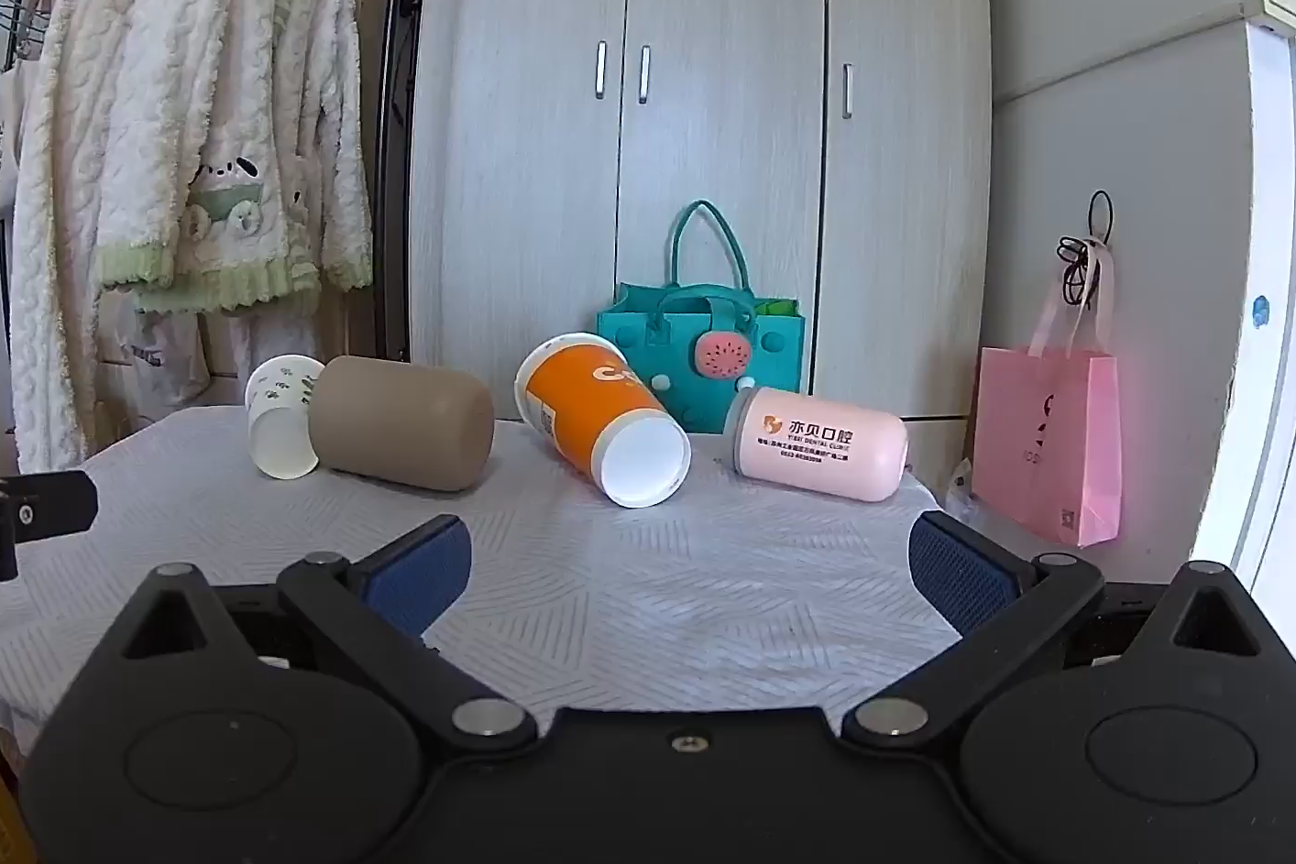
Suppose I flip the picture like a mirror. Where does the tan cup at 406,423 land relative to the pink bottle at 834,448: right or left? right
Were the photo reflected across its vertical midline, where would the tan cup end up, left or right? right
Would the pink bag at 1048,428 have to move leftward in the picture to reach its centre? yes
